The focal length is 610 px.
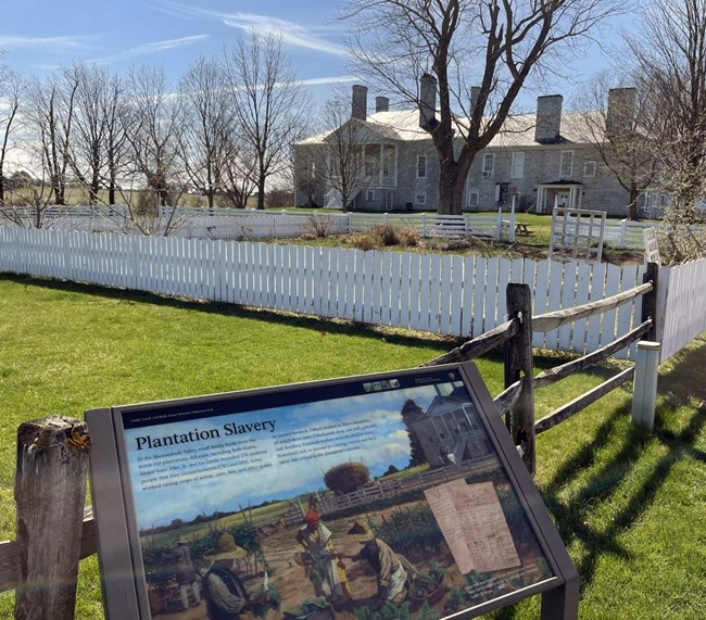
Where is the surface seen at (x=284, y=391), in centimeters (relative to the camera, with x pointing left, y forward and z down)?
(23, 207, 27)

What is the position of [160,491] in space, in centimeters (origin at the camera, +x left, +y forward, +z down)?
(55, 175, 52)

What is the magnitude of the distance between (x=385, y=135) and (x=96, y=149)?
2012 cm

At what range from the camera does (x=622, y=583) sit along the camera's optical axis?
303 cm

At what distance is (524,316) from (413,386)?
1.44 metres

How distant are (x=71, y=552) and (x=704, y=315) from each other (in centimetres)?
845

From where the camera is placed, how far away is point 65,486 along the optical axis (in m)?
1.69

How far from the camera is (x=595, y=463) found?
4.38 meters

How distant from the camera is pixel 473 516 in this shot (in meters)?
2.13

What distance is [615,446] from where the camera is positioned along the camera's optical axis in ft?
15.3

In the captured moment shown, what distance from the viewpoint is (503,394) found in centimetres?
339

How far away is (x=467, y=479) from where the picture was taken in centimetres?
221

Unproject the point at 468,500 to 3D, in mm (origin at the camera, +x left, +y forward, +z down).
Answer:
(-409, 2172, 673)

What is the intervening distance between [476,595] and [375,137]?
41.7m

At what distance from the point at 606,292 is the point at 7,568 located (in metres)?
6.90

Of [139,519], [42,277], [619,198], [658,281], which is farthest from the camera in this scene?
[619,198]

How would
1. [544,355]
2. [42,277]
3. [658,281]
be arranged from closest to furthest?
[658,281]
[544,355]
[42,277]

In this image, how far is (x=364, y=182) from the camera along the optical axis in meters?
43.9

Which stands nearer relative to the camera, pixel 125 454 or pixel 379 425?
pixel 125 454

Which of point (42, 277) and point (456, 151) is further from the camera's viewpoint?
point (456, 151)

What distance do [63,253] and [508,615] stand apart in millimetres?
12730

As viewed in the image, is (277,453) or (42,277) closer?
(277,453)

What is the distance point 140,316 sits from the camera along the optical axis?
938cm
